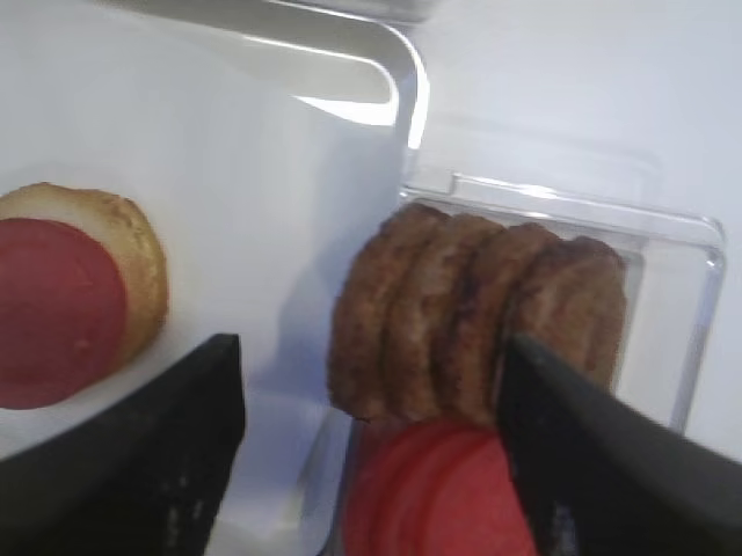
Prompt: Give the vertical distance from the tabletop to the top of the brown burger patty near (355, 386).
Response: 0.083 meters

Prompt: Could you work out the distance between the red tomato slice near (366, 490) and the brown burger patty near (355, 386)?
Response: 0.055 meters

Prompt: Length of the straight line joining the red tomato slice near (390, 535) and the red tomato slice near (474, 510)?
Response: 0.039 meters

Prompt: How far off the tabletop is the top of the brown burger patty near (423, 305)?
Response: 0.079 meters

